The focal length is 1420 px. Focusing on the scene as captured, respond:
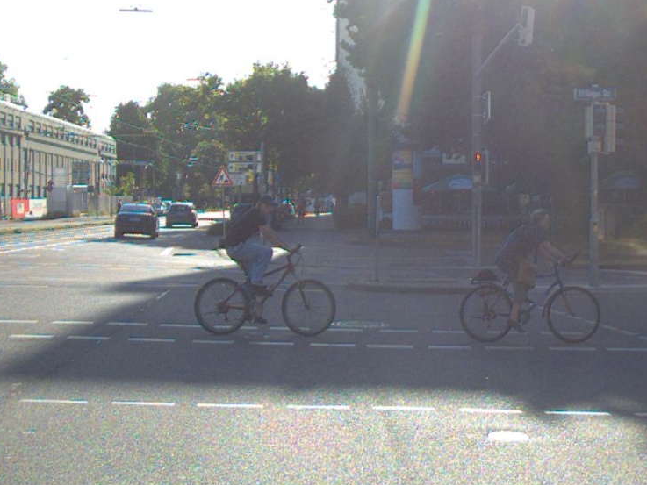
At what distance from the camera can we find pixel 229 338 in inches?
660

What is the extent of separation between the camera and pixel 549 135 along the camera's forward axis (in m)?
44.4

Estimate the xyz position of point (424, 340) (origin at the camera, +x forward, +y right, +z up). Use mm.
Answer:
(16967, 1210, -1119)

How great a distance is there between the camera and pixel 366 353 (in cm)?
1547

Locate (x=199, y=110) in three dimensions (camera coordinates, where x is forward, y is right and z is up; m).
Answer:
(79.02, -6.90, 6.99)

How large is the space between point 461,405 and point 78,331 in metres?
7.12

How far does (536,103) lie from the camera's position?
44.1m

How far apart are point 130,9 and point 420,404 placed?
46.0 metres

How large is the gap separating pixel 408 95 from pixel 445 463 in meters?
41.1

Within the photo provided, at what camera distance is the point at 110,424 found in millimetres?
10232

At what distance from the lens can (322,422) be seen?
10431 millimetres

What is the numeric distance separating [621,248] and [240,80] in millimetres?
36365

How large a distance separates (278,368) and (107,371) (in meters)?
1.66

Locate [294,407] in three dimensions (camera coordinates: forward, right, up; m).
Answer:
(11.39, -0.23, -1.26)

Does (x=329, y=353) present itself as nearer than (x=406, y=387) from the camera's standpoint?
No

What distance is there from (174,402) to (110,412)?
0.69m

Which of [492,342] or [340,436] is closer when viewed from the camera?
[340,436]

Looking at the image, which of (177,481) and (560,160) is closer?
(177,481)

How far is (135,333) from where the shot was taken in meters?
17.1

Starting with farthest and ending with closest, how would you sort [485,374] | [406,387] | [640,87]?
[640,87], [485,374], [406,387]

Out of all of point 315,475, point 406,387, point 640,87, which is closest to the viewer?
point 315,475

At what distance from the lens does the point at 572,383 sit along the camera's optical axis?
13117mm

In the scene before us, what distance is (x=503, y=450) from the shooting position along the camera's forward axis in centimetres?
953
